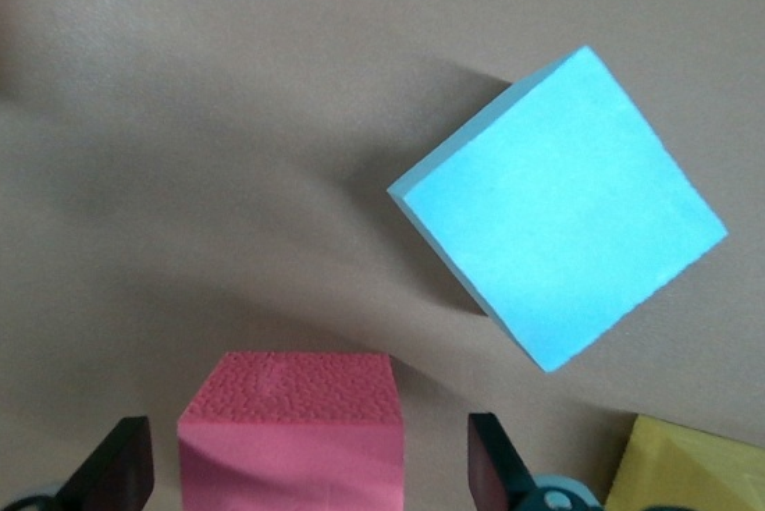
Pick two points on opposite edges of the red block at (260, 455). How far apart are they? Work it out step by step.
Actual size ~ 5.8 cm
Edge pixels: (180, 455), (404, 455)
Size in the image = 404 - 180 = 224 px
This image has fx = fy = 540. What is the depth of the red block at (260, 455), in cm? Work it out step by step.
Depth = focal length * actual size / size in the image = 540 * 5.8 / 224 = 14.0 cm
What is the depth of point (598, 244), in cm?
13.4
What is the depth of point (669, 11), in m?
0.185
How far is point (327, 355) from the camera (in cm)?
19.4
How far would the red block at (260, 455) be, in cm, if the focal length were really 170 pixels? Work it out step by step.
Depth = focal length * actual size / size in the image = 170 * 5.8 / 224 = 4.4 cm
